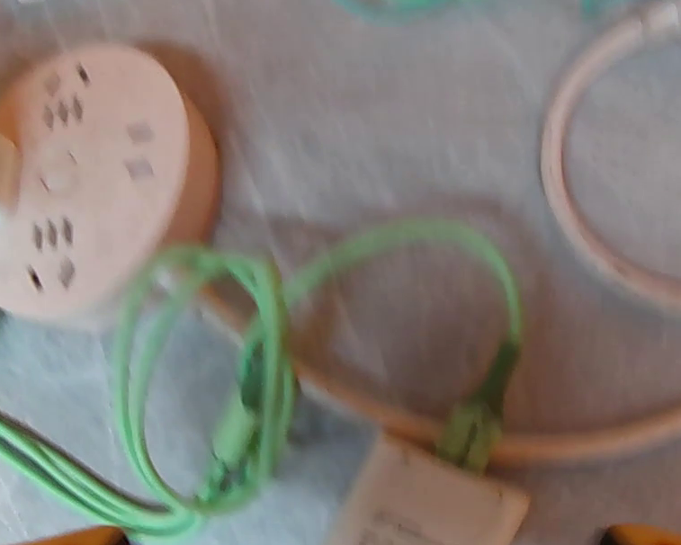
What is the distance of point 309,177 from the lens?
0.201 m

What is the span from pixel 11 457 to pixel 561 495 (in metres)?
0.191

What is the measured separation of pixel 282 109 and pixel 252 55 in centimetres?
2.9

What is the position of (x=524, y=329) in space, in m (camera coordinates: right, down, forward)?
(0.056, 0.018, 0.179)

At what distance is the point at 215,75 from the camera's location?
0.218 metres

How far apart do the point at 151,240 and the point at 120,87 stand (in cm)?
5.9

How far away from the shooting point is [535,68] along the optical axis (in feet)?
0.652

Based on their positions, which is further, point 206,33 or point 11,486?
point 206,33

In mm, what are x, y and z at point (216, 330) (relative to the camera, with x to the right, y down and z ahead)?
(-40, 19, 193)

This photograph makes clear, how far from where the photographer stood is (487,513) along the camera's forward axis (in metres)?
0.142

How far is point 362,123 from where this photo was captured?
20.3 centimetres

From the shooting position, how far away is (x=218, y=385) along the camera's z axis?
189mm

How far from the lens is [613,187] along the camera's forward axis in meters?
0.184

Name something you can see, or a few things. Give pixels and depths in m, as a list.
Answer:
- socket (120, 175): 0.180 m

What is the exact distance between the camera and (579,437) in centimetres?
16.5

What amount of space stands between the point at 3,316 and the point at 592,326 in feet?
0.698

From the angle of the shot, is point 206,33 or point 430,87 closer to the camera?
point 430,87

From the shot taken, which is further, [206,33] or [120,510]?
[206,33]
